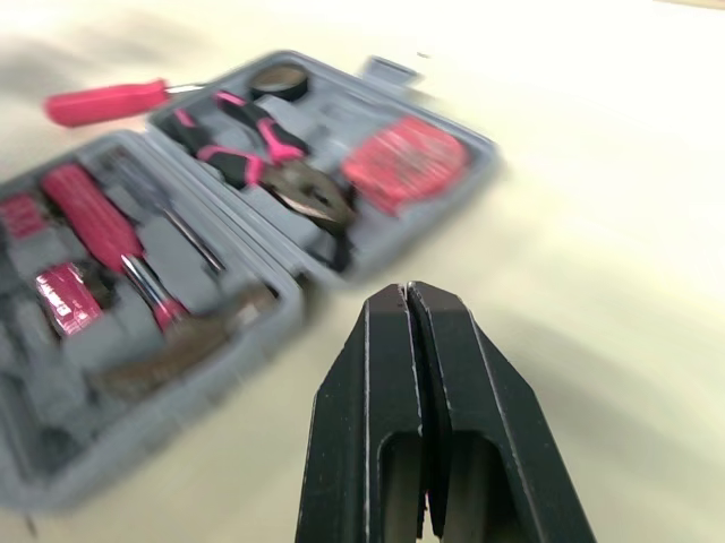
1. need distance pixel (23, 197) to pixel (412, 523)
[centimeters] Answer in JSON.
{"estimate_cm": 27.3}
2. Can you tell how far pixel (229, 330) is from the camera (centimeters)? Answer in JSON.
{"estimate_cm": 17.5}
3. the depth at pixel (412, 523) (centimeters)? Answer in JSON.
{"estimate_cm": 6.3}
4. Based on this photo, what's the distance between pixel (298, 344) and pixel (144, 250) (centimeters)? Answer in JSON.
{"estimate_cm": 9.2}
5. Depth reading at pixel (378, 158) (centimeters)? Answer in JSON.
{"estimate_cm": 22.6}
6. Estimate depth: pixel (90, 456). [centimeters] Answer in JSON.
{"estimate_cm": 14.9}
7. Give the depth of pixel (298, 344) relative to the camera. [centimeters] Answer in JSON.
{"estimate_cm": 18.3}
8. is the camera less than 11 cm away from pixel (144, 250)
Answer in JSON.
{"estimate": false}
